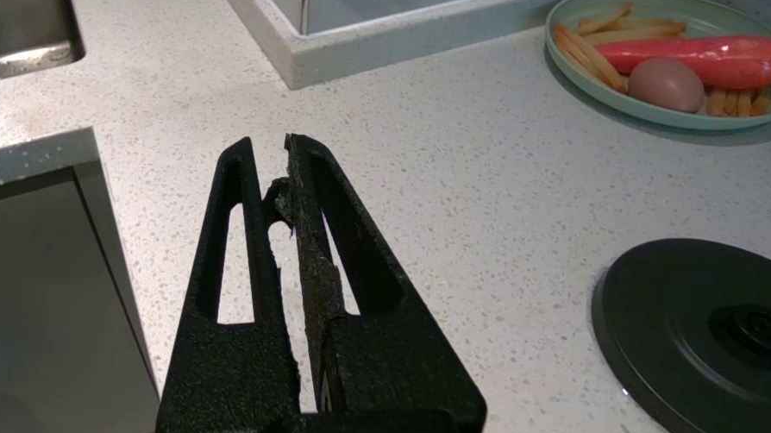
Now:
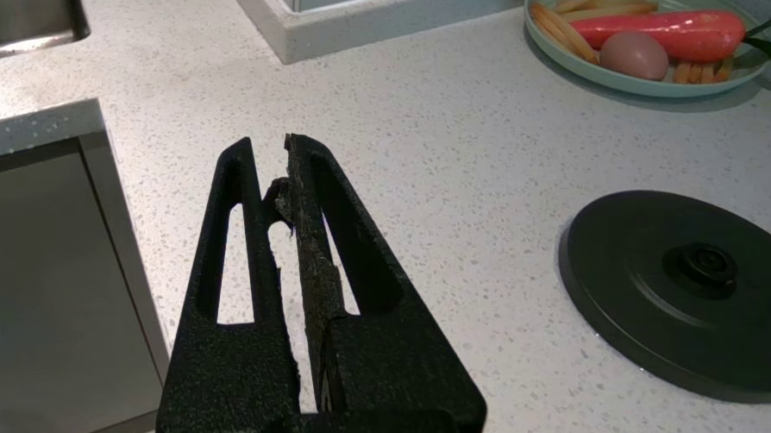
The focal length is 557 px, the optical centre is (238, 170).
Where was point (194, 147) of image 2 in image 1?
[195, 184]
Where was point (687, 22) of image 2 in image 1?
[723, 49]
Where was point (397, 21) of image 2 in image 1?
[410, 43]
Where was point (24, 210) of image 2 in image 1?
[16, 239]
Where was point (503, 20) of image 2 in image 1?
[522, 41]
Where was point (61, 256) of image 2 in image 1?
[56, 284]
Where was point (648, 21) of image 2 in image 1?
[680, 47]
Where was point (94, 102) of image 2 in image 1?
[88, 131]
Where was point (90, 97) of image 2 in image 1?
[84, 125]
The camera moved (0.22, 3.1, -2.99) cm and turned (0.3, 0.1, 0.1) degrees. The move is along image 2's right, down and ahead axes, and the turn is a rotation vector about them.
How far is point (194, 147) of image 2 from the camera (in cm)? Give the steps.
Same point in image 1: (195, 184)
Lens distortion: small
With the camera's turn undone = (195, 184) rotated by (-0.3, -0.1, -0.1) degrees = (194, 187)
Disparity in y = 187 - 147 = 40 px
Pixels from centre = 187 - 170 = 17 px
Depth = (focal length * move down - pixels from centre * move ahead) / disparity = (557 * 3.1 - 17 * (-2.99)) / 40 = (1726.7 - (-50.83)) / 40 = 1777.53 / 40 = 44.4 cm
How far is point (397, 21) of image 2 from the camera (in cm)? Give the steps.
Same point in image 1: (410, 43)
Lens distortion: small
With the camera's turn undone = (410, 43) rotated by (-0.3, -0.1, -0.1) degrees = (409, 46)
Disparity in y = 46 - 21 = 25 px
Pixels from centre = 46 - 170 = -124 px
Depth = (focal length * move down - pixels from centre * move ahead) / disparity = (557 * 3.1 - (-124) * (-2.99)) / 25 = (1726.7 - 370.76) / 25 = 1355.94 / 25 = 54.2 cm
